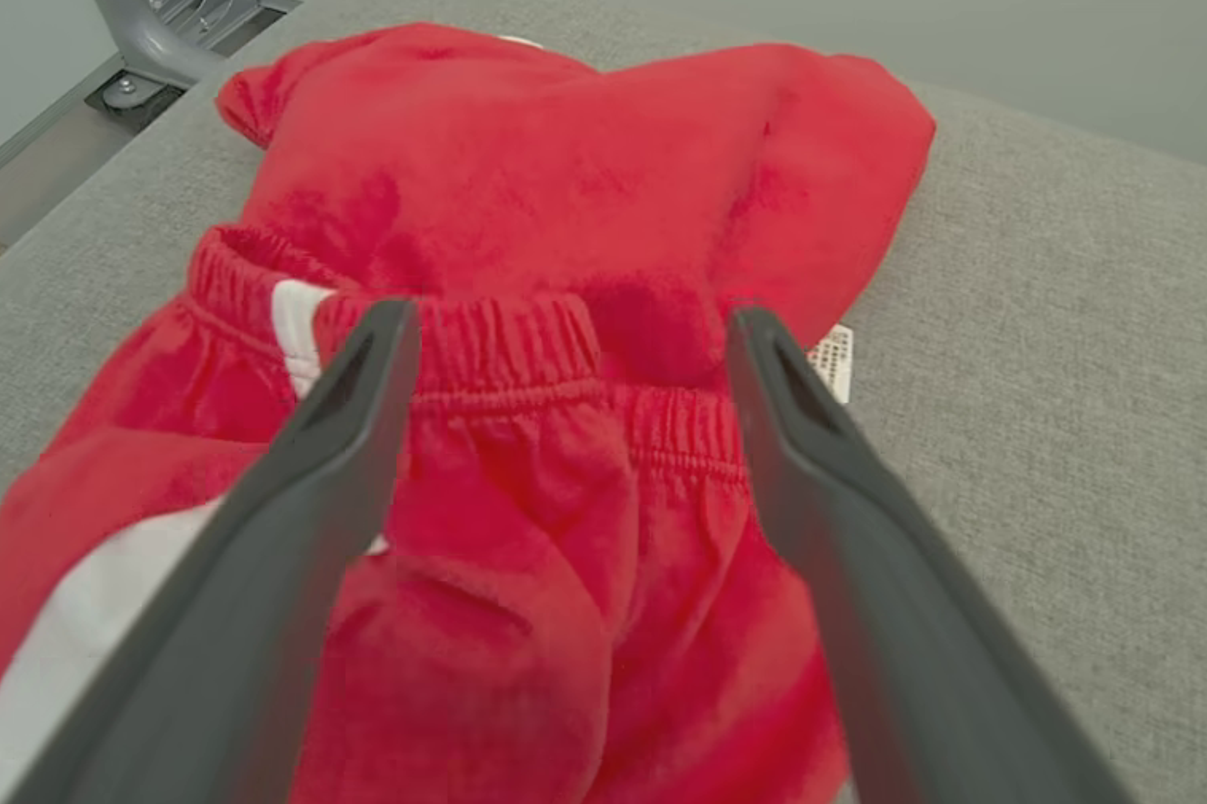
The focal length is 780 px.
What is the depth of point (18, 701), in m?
0.118
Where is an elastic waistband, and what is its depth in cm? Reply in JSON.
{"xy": [510, 347], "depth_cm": 10.8}
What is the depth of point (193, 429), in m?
0.139
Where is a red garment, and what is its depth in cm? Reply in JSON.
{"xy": [574, 729], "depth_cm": 9.5}
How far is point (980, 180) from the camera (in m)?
0.276
